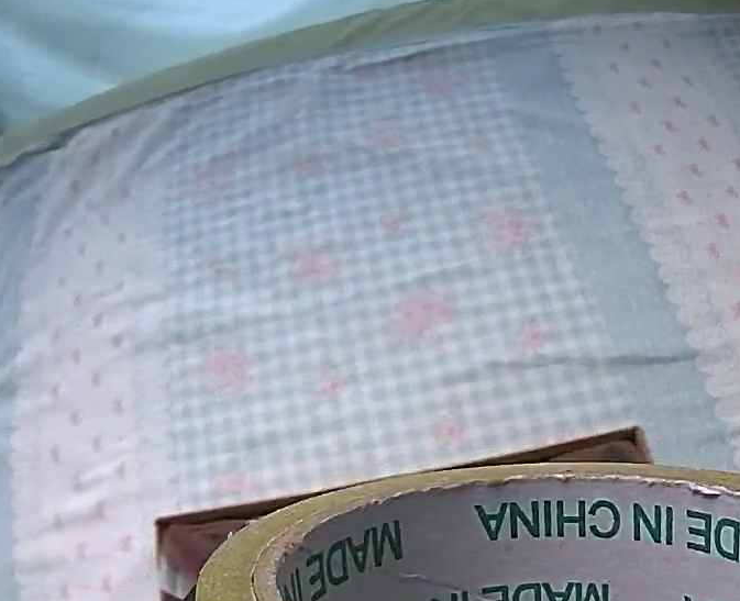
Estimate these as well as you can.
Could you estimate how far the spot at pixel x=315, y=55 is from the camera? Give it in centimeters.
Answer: 72.7
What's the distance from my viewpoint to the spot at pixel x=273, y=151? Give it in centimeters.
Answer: 66.4
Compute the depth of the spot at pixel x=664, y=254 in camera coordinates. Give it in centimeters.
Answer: 52.8
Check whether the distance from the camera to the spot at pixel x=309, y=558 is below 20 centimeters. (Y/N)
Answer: Y
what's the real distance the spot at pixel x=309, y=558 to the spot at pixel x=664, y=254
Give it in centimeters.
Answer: 50.1
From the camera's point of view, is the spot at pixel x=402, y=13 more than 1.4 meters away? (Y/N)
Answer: N
